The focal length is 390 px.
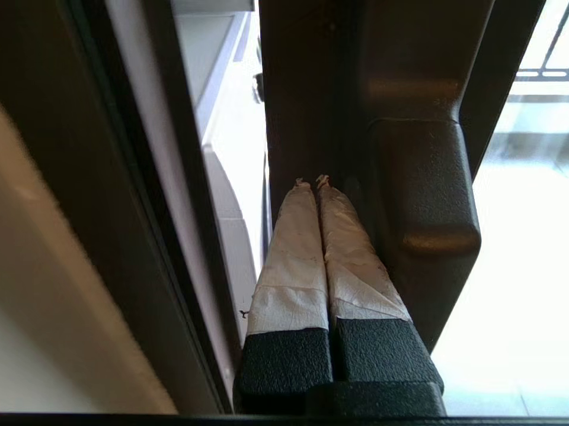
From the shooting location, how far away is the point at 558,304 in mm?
1307

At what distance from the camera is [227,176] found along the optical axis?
0.53m

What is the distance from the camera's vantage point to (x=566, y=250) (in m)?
1.47

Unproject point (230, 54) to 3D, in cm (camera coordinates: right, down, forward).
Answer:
(-9.4, -27.4, 66.6)

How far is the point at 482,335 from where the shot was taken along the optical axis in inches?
48.54

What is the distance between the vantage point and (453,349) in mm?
1206

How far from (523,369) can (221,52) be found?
122.7 centimetres

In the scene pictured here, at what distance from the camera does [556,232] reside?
1.52 metres

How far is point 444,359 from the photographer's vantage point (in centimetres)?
117.5

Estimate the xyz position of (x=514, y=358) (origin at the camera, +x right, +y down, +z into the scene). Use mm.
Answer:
(713, 454, 1176)

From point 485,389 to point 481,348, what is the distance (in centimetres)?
13.0

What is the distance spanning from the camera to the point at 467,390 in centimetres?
111.6

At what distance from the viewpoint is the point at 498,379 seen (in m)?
1.13

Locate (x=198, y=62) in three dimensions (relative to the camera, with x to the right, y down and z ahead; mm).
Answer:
(-146, -254, 646)

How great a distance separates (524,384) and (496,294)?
0.31 m
